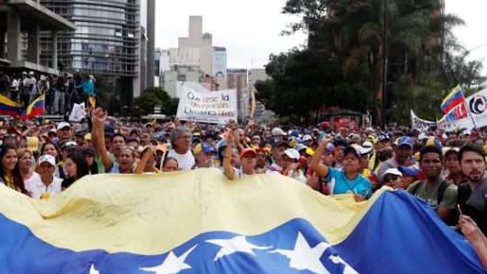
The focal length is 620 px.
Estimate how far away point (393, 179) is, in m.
7.227
